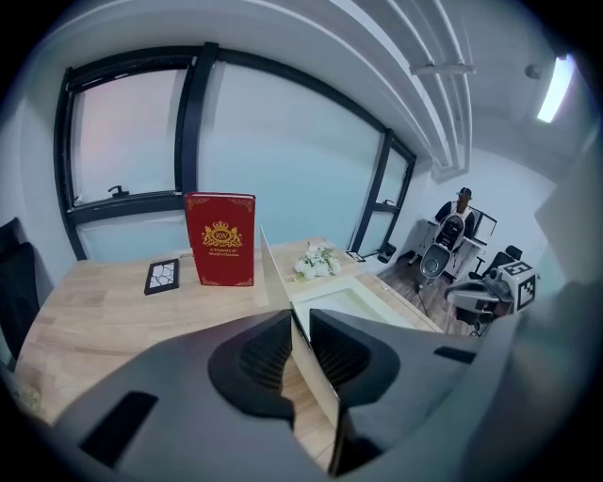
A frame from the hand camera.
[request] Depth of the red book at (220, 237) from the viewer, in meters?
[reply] Roughly 0.336 meters from the viewpoint.
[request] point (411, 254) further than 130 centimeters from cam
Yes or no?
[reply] Yes
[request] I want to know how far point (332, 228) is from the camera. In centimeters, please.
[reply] About 143.1 centimeters.
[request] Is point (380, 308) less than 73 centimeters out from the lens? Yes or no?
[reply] Yes
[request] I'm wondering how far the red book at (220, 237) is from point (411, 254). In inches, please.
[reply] Roughly 134.9 inches in a straight line.
